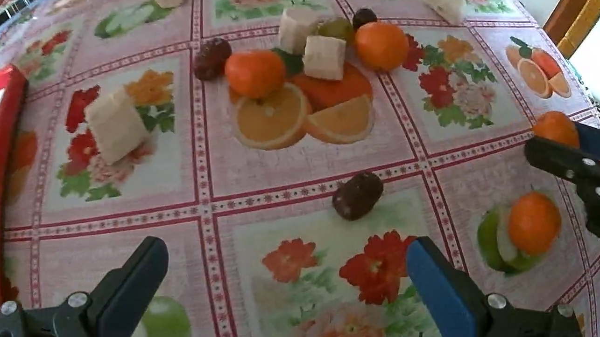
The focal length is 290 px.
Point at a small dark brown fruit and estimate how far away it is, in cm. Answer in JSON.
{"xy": [356, 197], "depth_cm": 12.9}
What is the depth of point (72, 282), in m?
0.116
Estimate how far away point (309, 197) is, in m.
0.143
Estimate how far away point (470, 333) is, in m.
0.054
